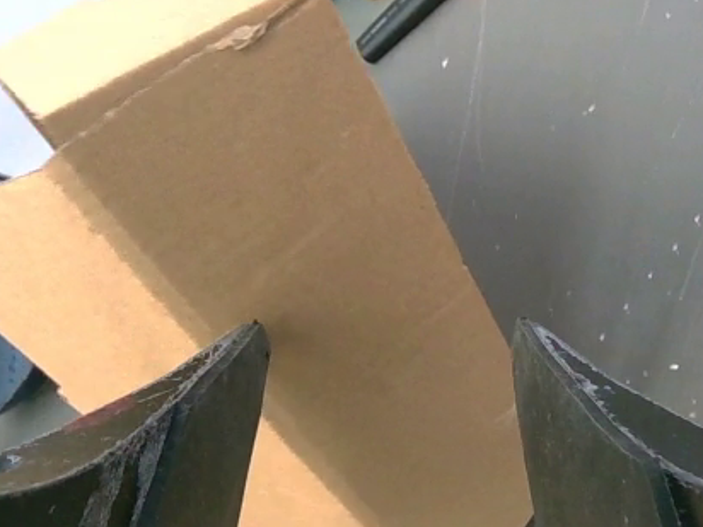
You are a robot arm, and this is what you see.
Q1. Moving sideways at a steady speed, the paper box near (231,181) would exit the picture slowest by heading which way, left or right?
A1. right

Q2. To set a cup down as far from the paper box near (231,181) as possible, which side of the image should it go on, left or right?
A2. right

